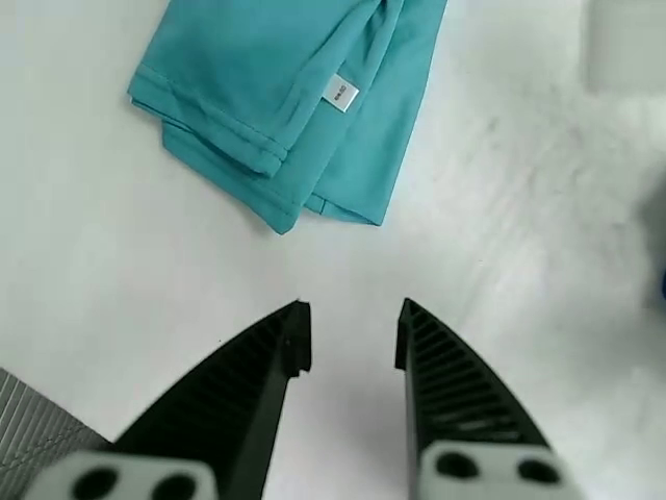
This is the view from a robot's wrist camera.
Please tell me the depth of the spot at (556, 205) as seen from the camera.
Answer:
24.5 centimeters
Q: distance between the spot at (647, 281) and the folded teal shirt at (291, 94)?
Answer:
20.4 centimeters
please estimate depth for the folded teal shirt at (291, 94)
Answer:
24.2 centimeters
